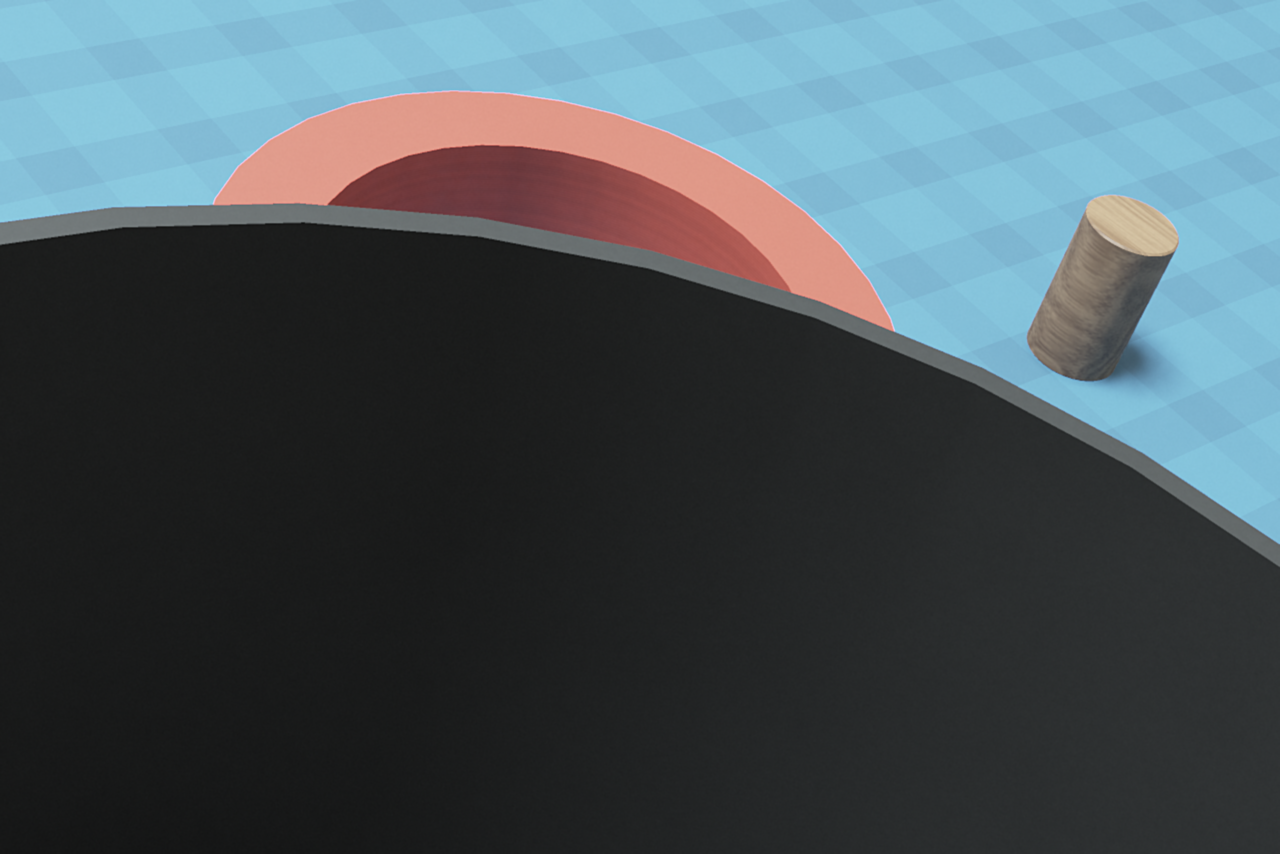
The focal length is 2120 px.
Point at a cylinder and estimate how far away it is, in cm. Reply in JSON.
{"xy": [1102, 287], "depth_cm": 39.7}
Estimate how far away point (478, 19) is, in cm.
45.6
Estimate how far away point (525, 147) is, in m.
0.34
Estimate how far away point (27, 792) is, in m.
0.24
